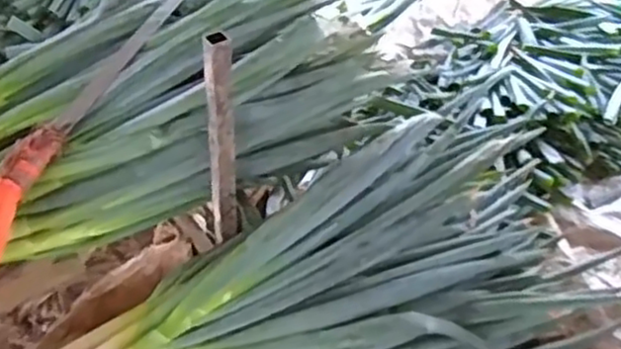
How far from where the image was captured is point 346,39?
99.3 cm

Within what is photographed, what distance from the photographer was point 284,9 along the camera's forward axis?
3.279 feet

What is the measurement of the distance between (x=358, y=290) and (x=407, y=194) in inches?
6.29

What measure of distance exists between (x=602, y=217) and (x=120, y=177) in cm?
87.6

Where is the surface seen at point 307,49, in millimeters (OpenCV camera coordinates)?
(-7, -168, 955)

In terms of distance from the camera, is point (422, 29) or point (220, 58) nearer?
point (220, 58)

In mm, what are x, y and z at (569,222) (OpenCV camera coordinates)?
(439, 83, 1287)

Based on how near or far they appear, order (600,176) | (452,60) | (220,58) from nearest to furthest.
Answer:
1. (220,58)
2. (600,176)
3. (452,60)

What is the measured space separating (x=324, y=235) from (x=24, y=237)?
0.398 m

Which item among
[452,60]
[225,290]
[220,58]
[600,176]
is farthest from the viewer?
[452,60]

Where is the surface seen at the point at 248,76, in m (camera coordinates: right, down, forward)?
(-0.080, -0.124, 0.892)

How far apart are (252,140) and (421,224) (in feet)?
0.870

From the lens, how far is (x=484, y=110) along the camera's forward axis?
4.621ft

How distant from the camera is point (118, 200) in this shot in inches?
35.71

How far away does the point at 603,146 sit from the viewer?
4.639 feet

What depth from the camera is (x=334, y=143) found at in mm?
1080

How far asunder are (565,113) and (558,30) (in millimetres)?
388

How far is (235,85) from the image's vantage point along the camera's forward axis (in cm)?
88.8

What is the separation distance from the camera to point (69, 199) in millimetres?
881

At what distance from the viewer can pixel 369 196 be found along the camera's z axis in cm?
101.4

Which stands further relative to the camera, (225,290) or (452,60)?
(452,60)

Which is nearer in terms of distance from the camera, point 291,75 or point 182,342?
point 182,342

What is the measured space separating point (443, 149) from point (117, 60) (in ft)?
1.626
